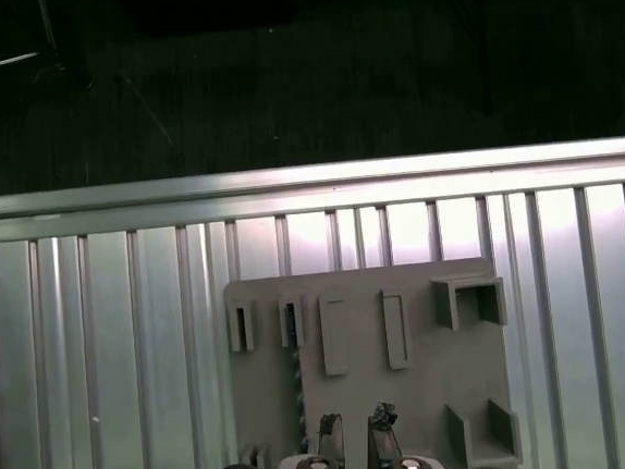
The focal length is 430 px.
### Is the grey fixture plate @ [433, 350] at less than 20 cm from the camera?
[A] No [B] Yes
A

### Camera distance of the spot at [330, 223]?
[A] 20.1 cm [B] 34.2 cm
B

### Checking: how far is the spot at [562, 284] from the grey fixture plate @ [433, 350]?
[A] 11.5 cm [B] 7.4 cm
A

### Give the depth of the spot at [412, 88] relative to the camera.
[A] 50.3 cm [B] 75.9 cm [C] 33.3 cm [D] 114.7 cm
D

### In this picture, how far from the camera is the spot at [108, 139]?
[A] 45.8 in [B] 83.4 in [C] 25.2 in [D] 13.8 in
A

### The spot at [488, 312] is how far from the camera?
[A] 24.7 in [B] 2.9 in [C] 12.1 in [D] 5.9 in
C

